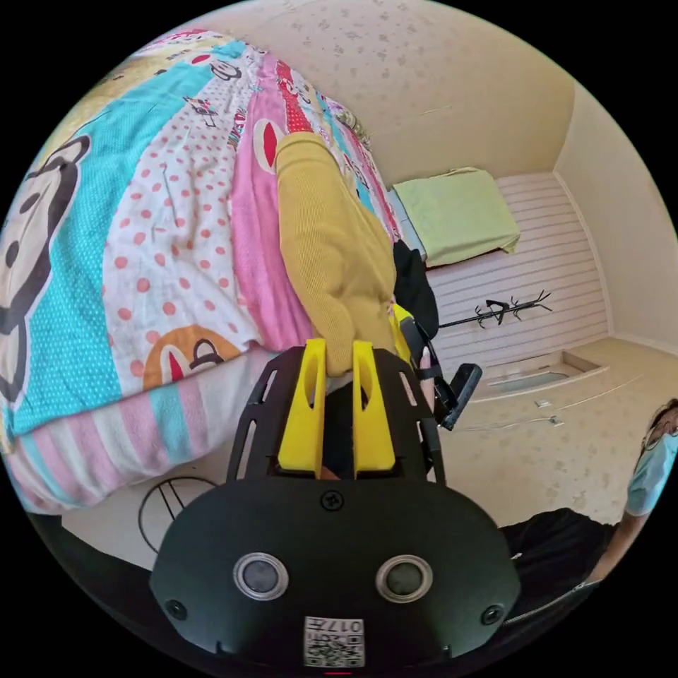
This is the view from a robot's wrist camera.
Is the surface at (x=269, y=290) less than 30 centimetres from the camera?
Yep
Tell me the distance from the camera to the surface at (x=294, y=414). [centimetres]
Around 7.7 centimetres
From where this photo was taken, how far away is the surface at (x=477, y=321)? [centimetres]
Around 200.7 centimetres
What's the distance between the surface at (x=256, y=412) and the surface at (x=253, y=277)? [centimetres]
Around 12.9 centimetres
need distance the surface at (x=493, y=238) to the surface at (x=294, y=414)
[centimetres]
Around 239.2 centimetres
